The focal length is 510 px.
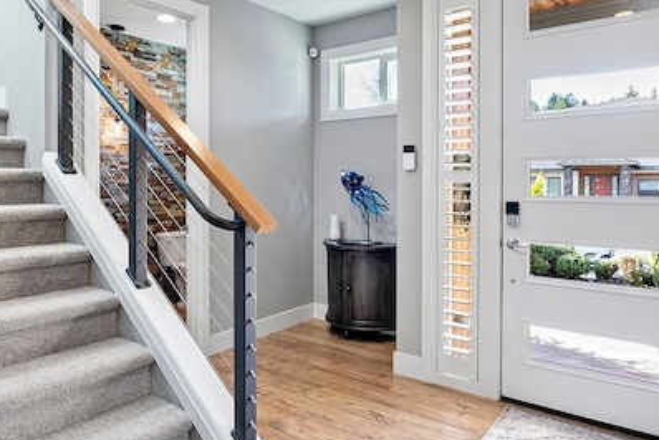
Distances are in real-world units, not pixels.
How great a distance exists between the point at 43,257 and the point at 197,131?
5.56 ft

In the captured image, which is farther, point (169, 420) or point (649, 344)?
point (649, 344)

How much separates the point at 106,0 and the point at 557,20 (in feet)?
11.3

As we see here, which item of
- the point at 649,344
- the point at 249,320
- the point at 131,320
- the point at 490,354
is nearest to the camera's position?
the point at 249,320

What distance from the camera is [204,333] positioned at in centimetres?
361

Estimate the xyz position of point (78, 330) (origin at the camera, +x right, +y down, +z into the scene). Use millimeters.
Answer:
(-994, 432, 1988)

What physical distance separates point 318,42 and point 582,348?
10.7 feet

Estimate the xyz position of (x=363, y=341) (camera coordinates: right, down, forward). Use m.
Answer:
(0.26, 0.94, 4.02)

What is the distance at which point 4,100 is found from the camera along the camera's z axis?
112 inches

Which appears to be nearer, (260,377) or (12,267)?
(12,267)

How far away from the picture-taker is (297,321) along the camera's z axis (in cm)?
449

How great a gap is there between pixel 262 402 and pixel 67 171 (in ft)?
5.37

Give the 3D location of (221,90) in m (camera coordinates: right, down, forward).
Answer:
(-0.81, -0.97, 3.70)

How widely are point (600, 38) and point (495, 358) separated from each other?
1.80 metres

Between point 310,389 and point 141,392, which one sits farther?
point 310,389

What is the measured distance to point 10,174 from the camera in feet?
7.84

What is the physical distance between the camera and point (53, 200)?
2.47 metres

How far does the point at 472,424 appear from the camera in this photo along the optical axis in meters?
2.70

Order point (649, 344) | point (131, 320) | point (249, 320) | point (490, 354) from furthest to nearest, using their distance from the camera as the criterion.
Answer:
point (490, 354) → point (649, 344) → point (131, 320) → point (249, 320)

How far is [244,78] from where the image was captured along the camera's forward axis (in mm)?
3890

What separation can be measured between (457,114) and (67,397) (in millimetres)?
2465

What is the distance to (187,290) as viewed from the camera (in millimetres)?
3588

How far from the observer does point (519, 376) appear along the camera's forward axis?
9.55 feet
